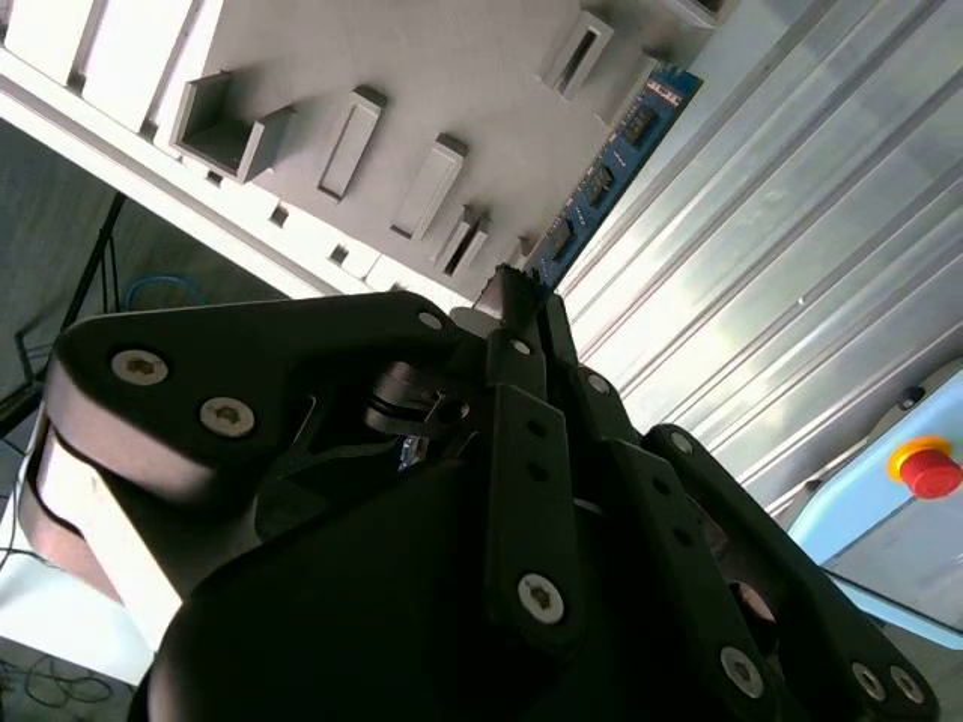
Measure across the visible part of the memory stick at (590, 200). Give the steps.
True size ≈ 5.9 cm
Endpoints: (538, 276), (683, 69)
Apparent size = √((683 − 538)² + (276 − 69)²) = 253 px
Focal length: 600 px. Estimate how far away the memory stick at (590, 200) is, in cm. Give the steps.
Depth = focal length × true size ÷ apparent size = 600 × 5.9 ÷ 253 = 14.0 cm
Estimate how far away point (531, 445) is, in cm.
9.2
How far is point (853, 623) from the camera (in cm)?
9.3
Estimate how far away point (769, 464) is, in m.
0.417
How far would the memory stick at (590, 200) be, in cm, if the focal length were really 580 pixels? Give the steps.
Depth = focal length × true size ÷ apparent size = 580 × 5.9 ÷ 253 = 13.5 cm
